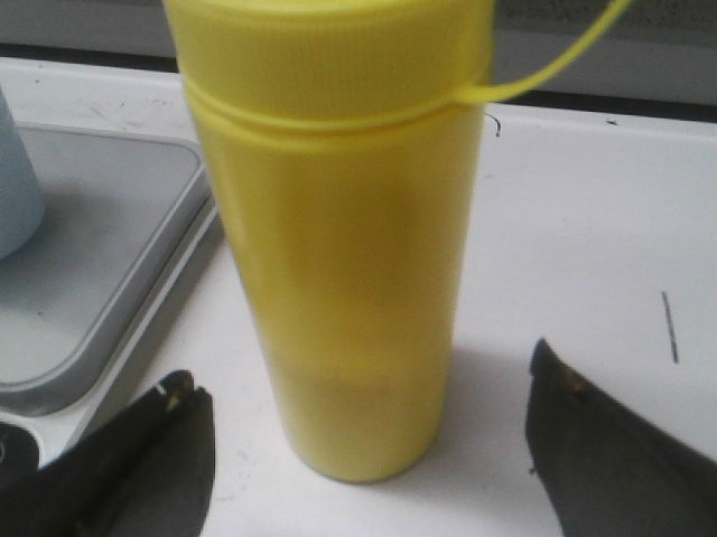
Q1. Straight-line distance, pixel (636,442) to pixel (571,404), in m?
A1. 0.013m

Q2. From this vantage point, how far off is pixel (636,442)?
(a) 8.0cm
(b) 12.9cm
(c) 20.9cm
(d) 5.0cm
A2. a

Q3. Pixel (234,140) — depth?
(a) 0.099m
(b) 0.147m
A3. a

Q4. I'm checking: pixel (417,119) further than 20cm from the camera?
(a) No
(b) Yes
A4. a

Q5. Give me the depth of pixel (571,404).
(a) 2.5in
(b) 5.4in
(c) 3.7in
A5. c

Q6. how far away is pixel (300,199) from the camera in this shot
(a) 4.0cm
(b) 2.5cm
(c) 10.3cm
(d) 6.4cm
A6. c

